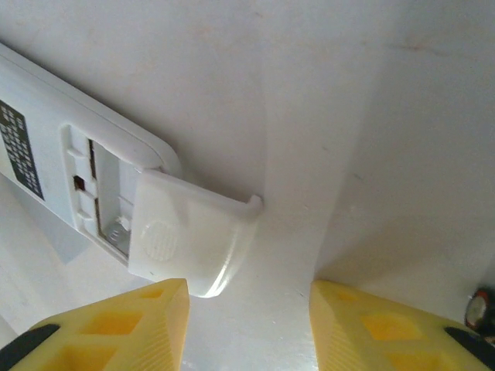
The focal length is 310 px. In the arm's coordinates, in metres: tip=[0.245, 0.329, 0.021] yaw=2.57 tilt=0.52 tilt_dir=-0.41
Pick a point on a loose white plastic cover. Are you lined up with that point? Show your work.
Loose white plastic cover: at (186, 239)
Where the gripper would land: (263, 275)
Error right in the picture ≈ -0.016 m
Error up in the picture ≈ 0.021 m
Picture right, in the arm's axes = (cos(yaw), sin(yaw)) = (cos(2.57), sin(2.57)) = (-0.841, 0.541)
Picture up, in the arm's axes = (-sin(yaw), cos(yaw)) = (-0.541, -0.841)
Move = error right * picture right + error up * picture up = -0.016 * (-0.841, 0.541) + 0.021 * (-0.541, -0.841) = (0.002, -0.026) m
Goal = tip + move = (0.245, 0.329) + (0.002, -0.026) = (0.247, 0.303) m
Distance to move = sqrt(0.002^2 + (-0.026)^2) = 0.026 m
Lined up (within 0.02 m)? 0.026 >= 0.02, so no
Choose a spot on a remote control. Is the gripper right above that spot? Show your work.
Remote control: at (54, 147)
Where the gripper would land: (263, 275)
Error right in the picture ≈ -0.062 m
Error up in the picture ≈ 0.040 m
Picture right, in the arm's axes = (cos(yaw), sin(yaw)) = (cos(2.57), sin(2.57)) = (-0.841, 0.541)
Picture up, in the arm's axes = (-sin(yaw), cos(yaw)) = (-0.541, -0.841)
Move = error right * picture right + error up * picture up = -0.062 * (-0.841, 0.541) + 0.040 * (-0.541, -0.841) = (0.031, -0.067) m
Goal = tip + move = (0.245, 0.329) + (0.031, -0.067) = (0.276, 0.262) m
Distance to move = sqrt(0.031^2 + (-0.067)^2) = 0.074 m
Lined up (within 0.02 m)? 0.074 >= 0.02, so no
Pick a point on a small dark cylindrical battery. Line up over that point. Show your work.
Small dark cylindrical battery: at (481, 309)
Where the gripper would land: (263, 275)
Error right in the picture ≈ 0.054 m
Error up in the picture ≈ 0.020 m, after correcting for the viewing angle (in raw pixels, the point is below the landing spot)
Picture right, in the arm's axes = (cos(yaw), sin(yaw)) = (cos(2.57), sin(2.57)) = (-0.841, 0.541)
Picture up, in the arm's axes = (-sin(yaw), cos(yaw)) = (-0.541, -0.841)
Move = error right * picture right + error up * picture up = 0.054 * (-0.841, 0.541) + 0.020 * (-0.541, -0.841) = (-0.056, 0.012) m
Goal = tip + move = (0.245, 0.329) + (-0.056, 0.012) = (0.189, 0.341) m
Distance to move = sqrt((-0.056)^2 + 0.012^2) = 0.057 m
Lined up already (within 0.02 m)? 0.057 >= 0.02, so no
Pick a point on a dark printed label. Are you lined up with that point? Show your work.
Dark printed label: at (15, 147)
Where the gripper would land: (263, 275)
Error right in the picture ≈ -0.088 m
Error up in the picture ≈ 0.034 m
Picture right, in the arm's axes = (cos(yaw), sin(yaw)) = (cos(2.57), sin(2.57)) = (-0.841, 0.541)
Picture up, in the arm's axes = (-sin(yaw), cos(yaw)) = (-0.541, -0.841)
Move = error right * picture right + error up * picture up = -0.088 * (-0.841, 0.541) + 0.034 * (-0.541, -0.841) = (0.056, -0.076) m
Goal = tip + move = (0.245, 0.329) + (0.056, -0.076) = (0.301, 0.253) m
Distance to move = sqrt(0.056^2 + (-0.076)^2) = 0.094 m
Lined up (within 0.02 m)? 0.094 >= 0.02, so no
